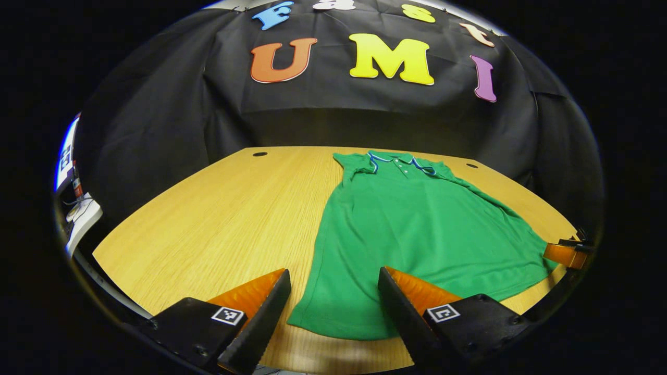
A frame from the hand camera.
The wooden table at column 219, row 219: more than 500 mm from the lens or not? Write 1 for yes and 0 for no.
0
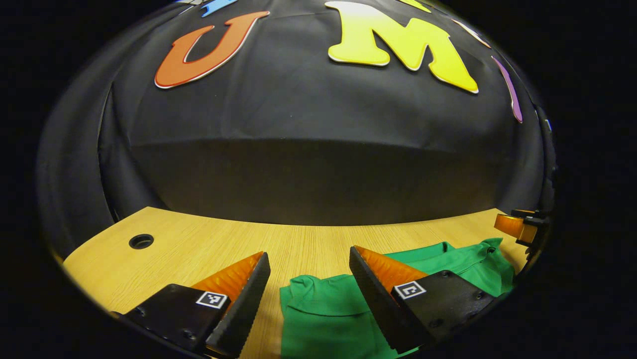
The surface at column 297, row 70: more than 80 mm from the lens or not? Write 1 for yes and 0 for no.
1
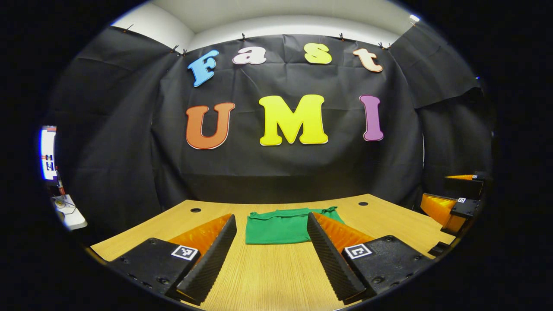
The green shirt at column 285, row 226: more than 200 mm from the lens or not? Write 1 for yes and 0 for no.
1
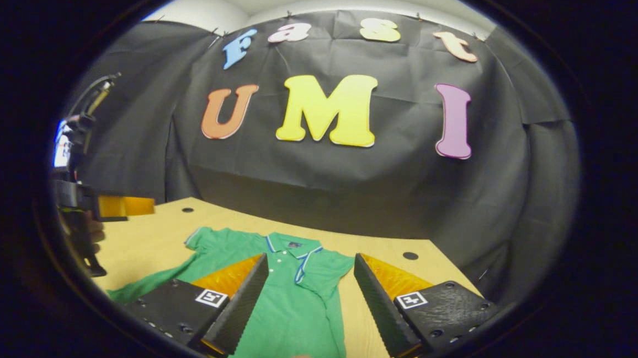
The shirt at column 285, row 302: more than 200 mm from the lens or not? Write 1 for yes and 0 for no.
1
